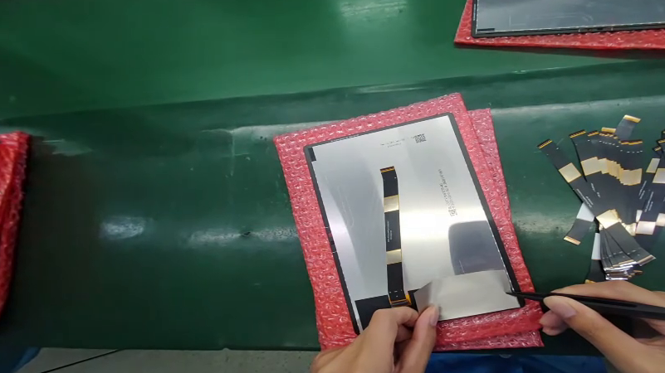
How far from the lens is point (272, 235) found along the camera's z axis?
0.297 meters

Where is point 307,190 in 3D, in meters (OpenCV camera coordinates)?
(-0.022, 0.006, 0.281)

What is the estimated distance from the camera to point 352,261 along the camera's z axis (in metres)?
0.235

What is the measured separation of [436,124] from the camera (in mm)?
240

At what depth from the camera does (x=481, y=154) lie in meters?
0.215

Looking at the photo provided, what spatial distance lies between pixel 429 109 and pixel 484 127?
5.7cm

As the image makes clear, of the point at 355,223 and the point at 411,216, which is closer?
the point at 411,216

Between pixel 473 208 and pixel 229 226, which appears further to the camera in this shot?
pixel 229 226

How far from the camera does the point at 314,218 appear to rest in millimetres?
268

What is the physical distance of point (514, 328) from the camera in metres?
0.155

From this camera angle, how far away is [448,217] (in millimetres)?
206

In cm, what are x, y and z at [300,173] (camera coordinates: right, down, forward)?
(-2.8, -1.5, 28.9)

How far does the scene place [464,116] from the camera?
0.232m

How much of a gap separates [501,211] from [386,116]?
16.3 cm

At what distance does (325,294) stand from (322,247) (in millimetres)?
58

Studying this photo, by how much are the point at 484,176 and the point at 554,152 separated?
0.074 meters

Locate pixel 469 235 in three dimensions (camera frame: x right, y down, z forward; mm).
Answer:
(108, 53, 191)

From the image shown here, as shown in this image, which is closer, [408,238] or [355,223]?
[408,238]

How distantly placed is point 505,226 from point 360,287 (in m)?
0.147

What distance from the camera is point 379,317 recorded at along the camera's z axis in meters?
0.167

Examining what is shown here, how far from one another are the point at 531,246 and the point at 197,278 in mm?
330
